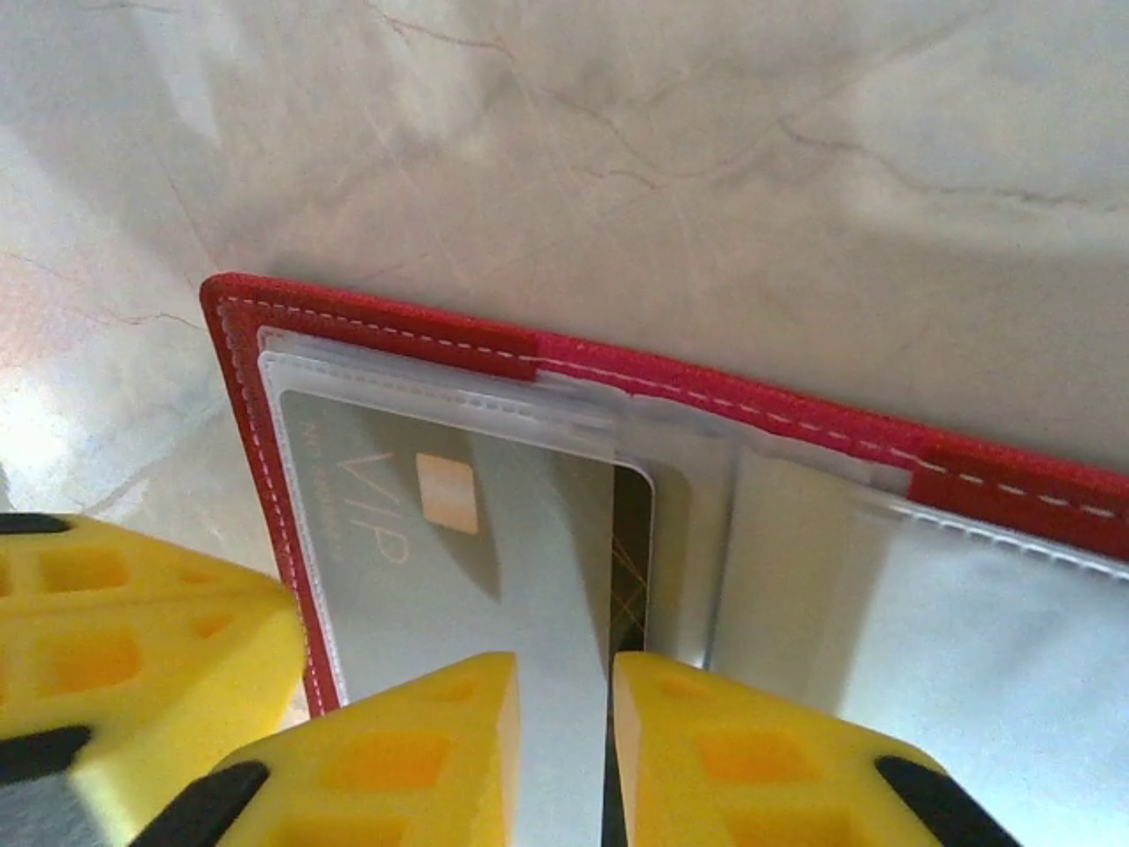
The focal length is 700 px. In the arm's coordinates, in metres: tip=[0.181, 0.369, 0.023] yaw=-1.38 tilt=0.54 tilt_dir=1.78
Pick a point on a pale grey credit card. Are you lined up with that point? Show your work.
Pale grey credit card: pixel (456, 542)
Going straight down, the gripper lands at: (590, 656)
Offset right in the image: about -0.021 m
Offset up in the image: about 0.012 m
Image right, in the arm's axes = (cos(yaw), sin(yaw)) = (cos(-1.38), sin(-1.38)) = (0.190, -0.982)
Image up, in the arm's axes = (-sin(yaw), cos(yaw)) = (0.982, 0.190)
Move = offset right * image right + offset up * image up = -0.021 * (0.190, -0.982) + 0.012 * (0.982, 0.190) = (0.008, 0.023) m
Goal = tip + move = (0.181, 0.369) + (0.008, 0.023) = (0.189, 0.392) m
Distance to move = sqrt(0.008^2 + 0.023^2) = 0.024 m
Lined up (within 0.02 m)? 0.024 >= 0.02, so no
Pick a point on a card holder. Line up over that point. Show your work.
Card holder: pixel (914, 581)
Going straight down, the gripper lands at: (590, 656)
Offset right in the image: about 0.037 m
Offset up in the image: about 0.028 m
Image right, in the arm's axes = (cos(yaw), sin(yaw)) = (cos(-1.38), sin(-1.38)) = (0.190, -0.982)
Image up, in the arm's axes = (-sin(yaw), cos(yaw)) = (0.982, 0.190)
Move = offset right * image right + offset up * image up = 0.037 * (0.190, -0.982) + 0.028 * (0.982, 0.190) = (0.035, -0.031) m
Goal = tip + move = (0.181, 0.369) + (0.035, -0.031) = (0.216, 0.338) m
Distance to move = sqrt(0.035^2 + (-0.031)^2) = 0.047 m
Lined up to begin with (within 0.02 m)? 0.047 >= 0.02, so no
